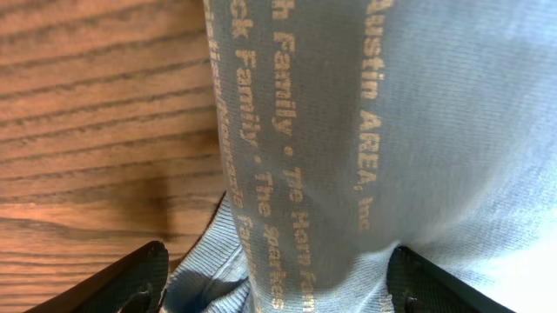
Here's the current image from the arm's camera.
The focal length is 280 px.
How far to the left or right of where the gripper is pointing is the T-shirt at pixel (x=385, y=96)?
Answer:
The TCP must translate sideways to align with the T-shirt at pixel (x=385, y=96), by 0.032 metres right.
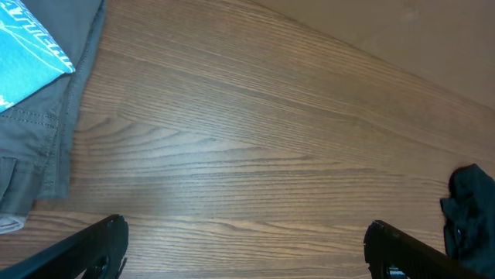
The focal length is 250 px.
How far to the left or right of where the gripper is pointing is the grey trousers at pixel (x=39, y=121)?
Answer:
The TCP must translate sideways to align with the grey trousers at pixel (x=39, y=121), by 0.196 metres left.
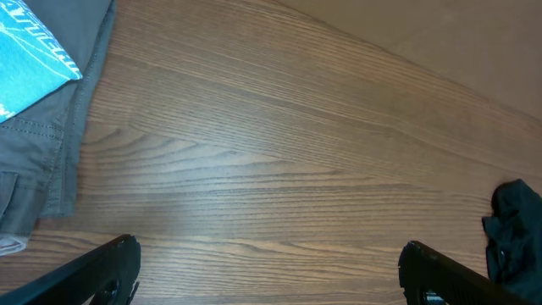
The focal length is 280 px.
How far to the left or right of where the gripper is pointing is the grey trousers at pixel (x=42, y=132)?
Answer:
The TCP must translate sideways to align with the grey trousers at pixel (x=42, y=132), by 0.196 metres left.
